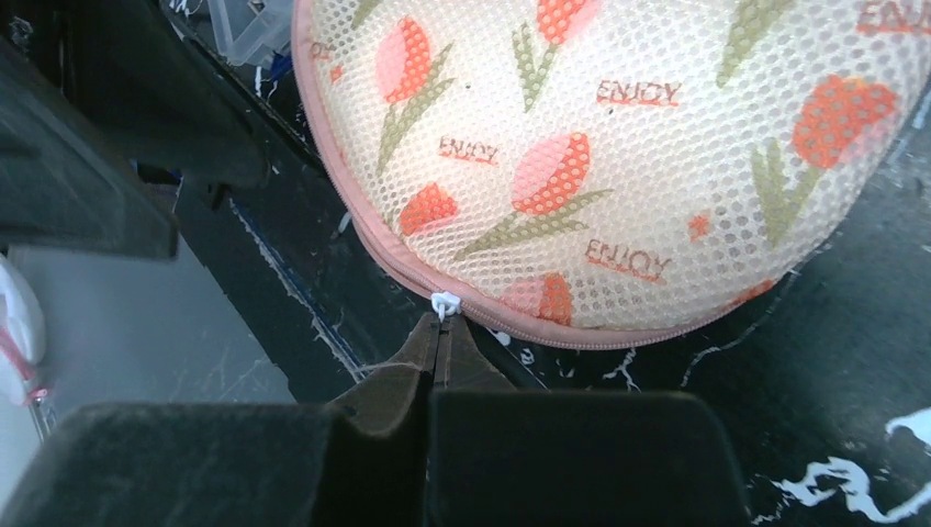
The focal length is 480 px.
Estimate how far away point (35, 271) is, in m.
0.60
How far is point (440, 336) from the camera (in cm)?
12.1
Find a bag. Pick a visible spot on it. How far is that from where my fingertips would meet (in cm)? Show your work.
Where the fingertips would meet: at (441, 324), depth ≈ 14.9 cm
Bag: at (599, 158), depth ≈ 13.1 cm
Forward = object depth - fingertip depth = 13.1 - 14.9 = -1.8 cm
Right of the fingertips ≈ 4.5 cm
Down from the fingertips ≈ -4.8 cm
Straight-line distance = √(forward² + right² + down²) = √((-1.8)² + 4.5² + (-4.8)²) = 6.8 cm
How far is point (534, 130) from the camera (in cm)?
14.1
